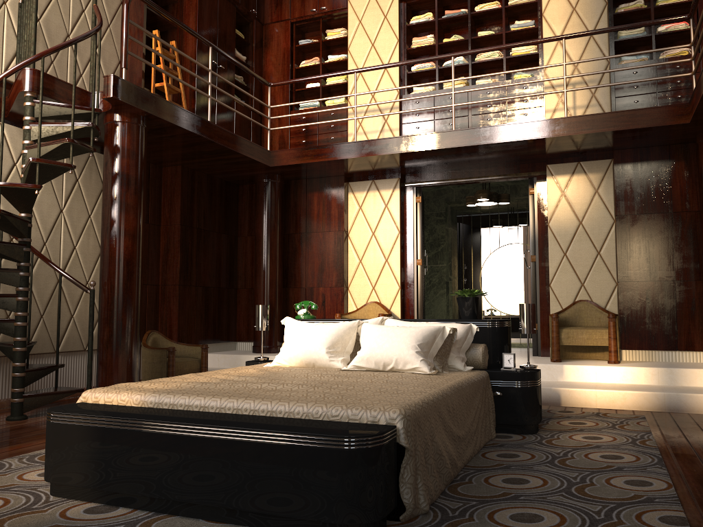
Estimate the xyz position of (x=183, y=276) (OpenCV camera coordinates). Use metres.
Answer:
(-1.70, 0.13, 6.16)

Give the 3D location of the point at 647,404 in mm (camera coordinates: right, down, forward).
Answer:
(2127, 1013, 4371)

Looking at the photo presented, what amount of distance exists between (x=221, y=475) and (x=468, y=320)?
2234mm

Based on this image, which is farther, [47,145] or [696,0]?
[696,0]

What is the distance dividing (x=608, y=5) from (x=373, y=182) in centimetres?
287

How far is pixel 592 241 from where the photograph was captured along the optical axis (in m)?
5.73

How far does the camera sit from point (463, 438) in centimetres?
278

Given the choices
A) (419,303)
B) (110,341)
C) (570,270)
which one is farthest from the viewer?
(419,303)

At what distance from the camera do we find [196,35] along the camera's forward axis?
522 cm

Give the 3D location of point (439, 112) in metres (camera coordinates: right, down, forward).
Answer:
(0.93, -1.60, 6.45)

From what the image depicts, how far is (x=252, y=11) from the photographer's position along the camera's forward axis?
7108 mm

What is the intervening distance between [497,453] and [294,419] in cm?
134

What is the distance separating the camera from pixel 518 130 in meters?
5.32

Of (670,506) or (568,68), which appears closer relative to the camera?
(670,506)

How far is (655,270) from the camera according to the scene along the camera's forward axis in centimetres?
541

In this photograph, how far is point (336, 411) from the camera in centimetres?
214

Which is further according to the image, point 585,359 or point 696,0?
point 585,359

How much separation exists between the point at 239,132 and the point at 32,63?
311 cm

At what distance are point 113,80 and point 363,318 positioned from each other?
3.32 metres

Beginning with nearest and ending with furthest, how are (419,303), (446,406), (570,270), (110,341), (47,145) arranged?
(446,406), (47,145), (110,341), (570,270), (419,303)

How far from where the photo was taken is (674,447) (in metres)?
3.20

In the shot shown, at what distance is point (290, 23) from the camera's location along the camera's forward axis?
23.7ft

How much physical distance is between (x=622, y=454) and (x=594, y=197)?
329 centimetres
